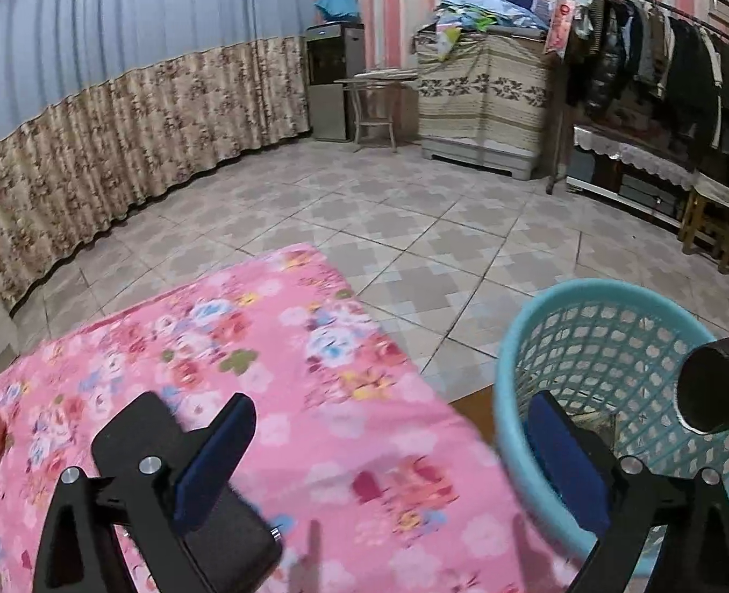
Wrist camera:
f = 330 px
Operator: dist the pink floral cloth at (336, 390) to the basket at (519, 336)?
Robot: 12.7 cm
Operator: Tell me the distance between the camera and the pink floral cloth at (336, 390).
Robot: 21.2 cm
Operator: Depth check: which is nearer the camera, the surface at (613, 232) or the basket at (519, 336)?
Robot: the basket at (519, 336)
